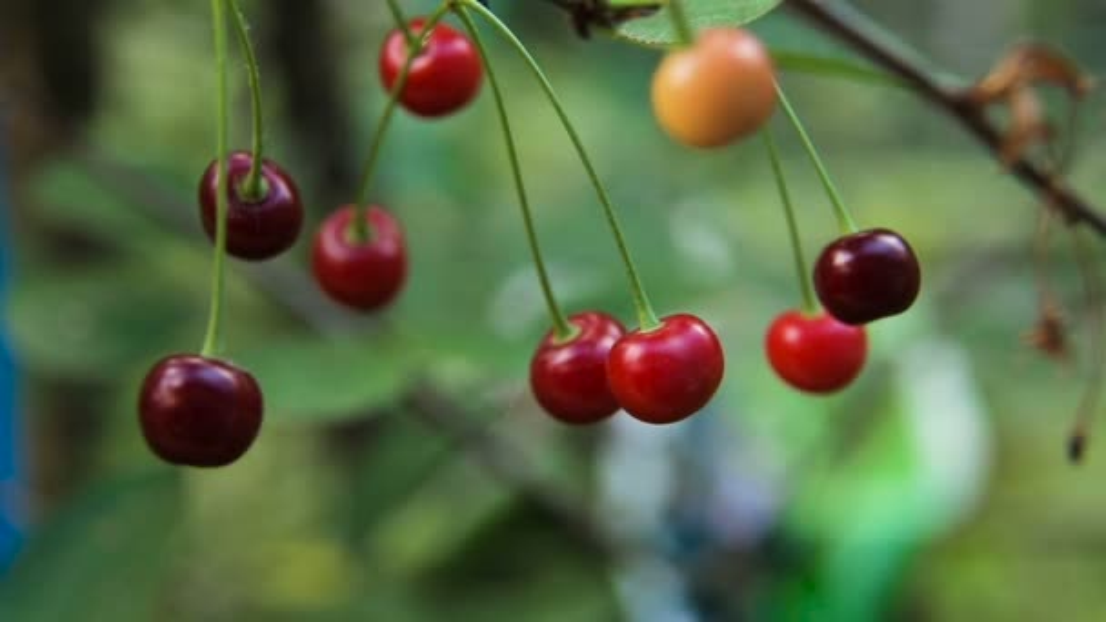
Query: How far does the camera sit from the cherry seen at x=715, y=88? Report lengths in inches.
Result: Looks like 9.8 in.
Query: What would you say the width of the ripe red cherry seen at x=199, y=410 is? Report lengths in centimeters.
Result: Around 1.9 cm across.
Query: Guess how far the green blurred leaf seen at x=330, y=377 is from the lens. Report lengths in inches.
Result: Approximately 20.5 in.
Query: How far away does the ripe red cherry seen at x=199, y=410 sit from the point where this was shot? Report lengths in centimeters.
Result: Somewhere near 30.7 cm.
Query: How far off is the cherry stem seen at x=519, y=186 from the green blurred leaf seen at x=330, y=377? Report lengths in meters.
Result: About 0.206 m.
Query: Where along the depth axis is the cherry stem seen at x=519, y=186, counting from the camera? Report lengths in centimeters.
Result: Maybe 32.5 cm.
